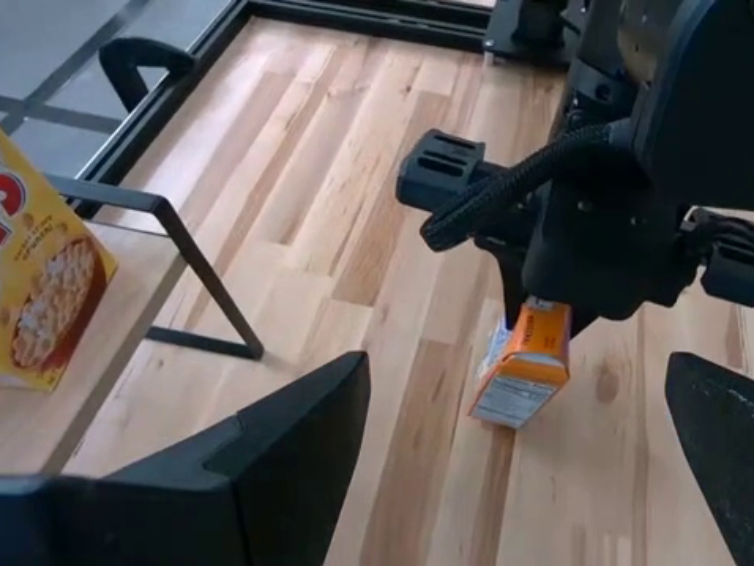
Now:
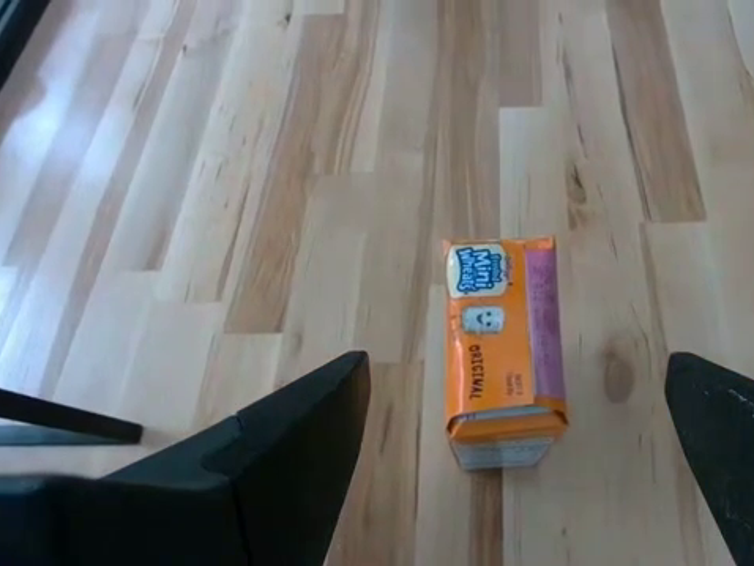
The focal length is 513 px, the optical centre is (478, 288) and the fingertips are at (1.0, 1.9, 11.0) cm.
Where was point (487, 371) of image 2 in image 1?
[535, 331]
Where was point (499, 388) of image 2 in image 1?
[540, 342]
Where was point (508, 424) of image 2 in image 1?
[538, 367]
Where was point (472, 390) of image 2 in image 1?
[524, 339]
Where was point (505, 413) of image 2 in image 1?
[539, 359]
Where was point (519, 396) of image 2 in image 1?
[551, 349]
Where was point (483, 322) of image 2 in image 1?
[539, 304]
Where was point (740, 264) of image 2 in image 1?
[705, 329]
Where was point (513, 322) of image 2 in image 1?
[557, 308]
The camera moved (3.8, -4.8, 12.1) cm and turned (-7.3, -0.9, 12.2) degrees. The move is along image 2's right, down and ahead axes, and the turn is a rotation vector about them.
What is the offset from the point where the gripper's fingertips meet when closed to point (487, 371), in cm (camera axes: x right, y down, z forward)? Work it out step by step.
Same point in image 1: (535, 331)
Lens distortion: small
Without the rotation = (535, 331) rotated by (7.3, 0.9, -12.2) degrees = (544, 252)
Disparity in y = 252 − 371 = -119 px
Pixels from centre = 252 − 288 = -36 px
Depth = (focal length × move down − pixels from centre × move ahead) / disparity = (513 × (-4.8) − (-36) × 12.1) / (-119) = (-2462.4 − (-435.6)) / (-119) = -2026.8 / (-119) = 17.0 cm
Right of the camera = (x − centre x) × depth / focal length = (487 − 478) × 17.0 / 513 = 0.3 cm
Down from the camera = (y − centre y) × depth / focal length = (371 − 288) × 17.0 / 513 = 2.8 cm
From the fingertips = (right, down, depth) − fingertips = (0.3, 2.8, 17.0) − (1.0, 1.9, 11.0) = (-0.7, 0.9, 6.0) cm
If I closed now, would that point be between the fingertips? no
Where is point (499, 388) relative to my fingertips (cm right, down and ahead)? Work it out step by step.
Same point in image 1: (540, 342)
Lens distortion: small
Without the rotation = (540, 342) rotated by (7.3, 0.9, -12.2) degrees = (551, 262)
Disparity in y = 262 − 388 = -126 px
Pixels from centre = 262 − 288 = -26 px
Depth = (focal length × move down − pixels from centre × move ahead) / disparity = (513 × (-4.8) − (-26) × 12.1) / (-126) = (-2462.4 − (-314.6)) / (-126) = -2147.8 / (-126) = 17.0 cm
Right of the camera = (x − centre x) × depth / focal length = (499 − 478) × 17.0 / 513 = 0.7 cm
Down from the camera = (y − centre y) × depth / focal length = (388 − 288) × 17.0 / 513 = 3.3 cm
From the fingertips = (right, down, depth) − fingertips = (0.7, 3.3, 17.0) − (1.0, 1.9, 11.0) = (-0.3, 1.4, 6.0) cm
If I closed now, would that point be between the fingertips? no
